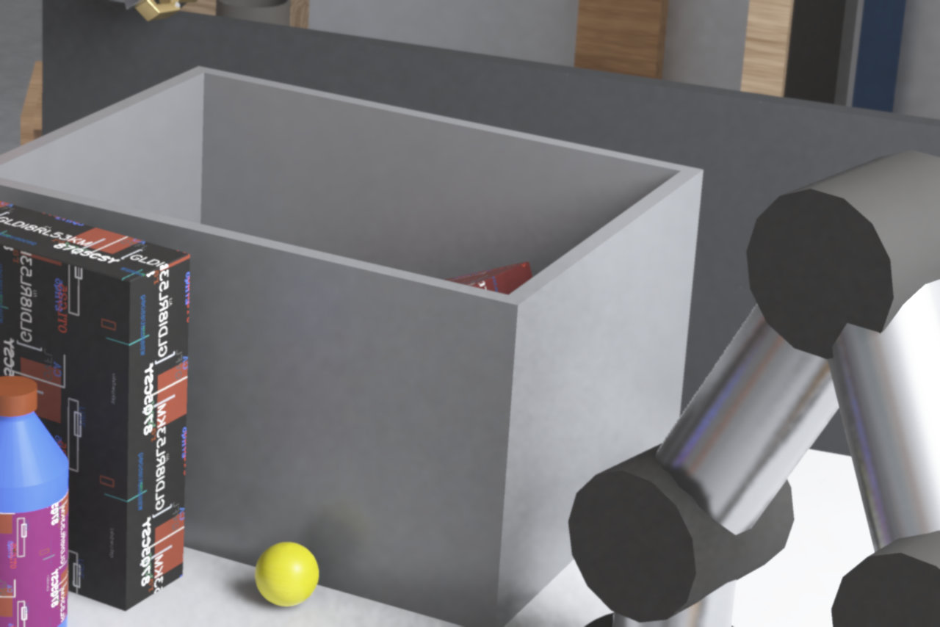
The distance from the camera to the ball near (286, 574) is five feet.
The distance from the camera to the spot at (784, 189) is seven feet.
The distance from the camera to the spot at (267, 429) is six feet.
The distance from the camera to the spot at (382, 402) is five feet.
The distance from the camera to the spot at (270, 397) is six feet.
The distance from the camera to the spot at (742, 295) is eight feet.
